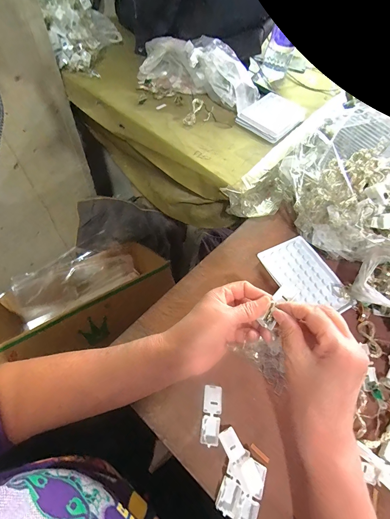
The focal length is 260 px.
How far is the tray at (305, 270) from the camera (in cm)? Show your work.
Edges: (288, 240), (340, 313)
Real span ≈ 13.6 cm
Span in pixels = √((340 − 288)² + (313 − 240)²) = 90 px
Depth = focal length × real span ÷ span in pixels = 260 × 13.6 ÷ 90 = 39.3 cm
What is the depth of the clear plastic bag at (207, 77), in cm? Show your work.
Edges: (139, 68), (259, 98)
Real span ≈ 25.0 cm
Span in pixels = √((259 − 139)² + (98 − 68)²) = 124 px
Depth = focal length × real span ÷ span in pixels = 260 × 25.0 ÷ 124 = 52.4 cm
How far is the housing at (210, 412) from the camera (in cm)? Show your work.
Edges: (214, 385), (208, 447)
Real span ≈ 6.8 cm
Span in pixels = √((214 − 208)² + (447 − 385)²) = 62 px
Depth = focal length × real span ÷ span in pixels = 260 × 6.8 ÷ 62 = 28.5 cm
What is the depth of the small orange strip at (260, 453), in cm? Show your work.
Edges: (250, 446), (268, 463)
Real span ≈ 2.6 cm
Span in pixels = √((268 − 250)² + (463 − 446)²) = 25 px
Depth = focal length × real span ÷ span in pixels = 260 × 2.6 ÷ 25 = 27.0 cm
